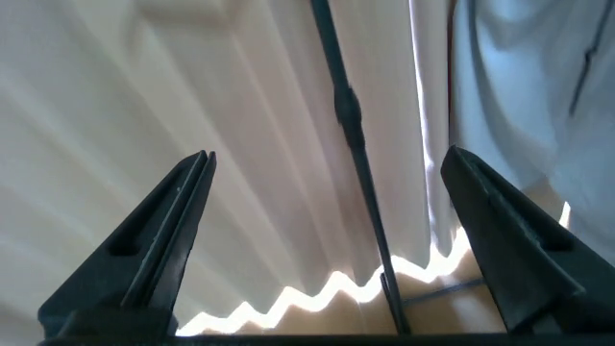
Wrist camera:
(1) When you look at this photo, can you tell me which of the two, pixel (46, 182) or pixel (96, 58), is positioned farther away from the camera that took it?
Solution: pixel (46, 182)
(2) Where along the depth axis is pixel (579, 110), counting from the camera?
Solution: 443 mm
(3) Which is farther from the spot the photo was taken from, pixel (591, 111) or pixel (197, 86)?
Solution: pixel (197, 86)
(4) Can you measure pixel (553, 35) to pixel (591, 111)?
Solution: 117 mm
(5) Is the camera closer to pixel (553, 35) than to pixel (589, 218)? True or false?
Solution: true
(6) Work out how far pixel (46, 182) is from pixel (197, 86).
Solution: 404 mm
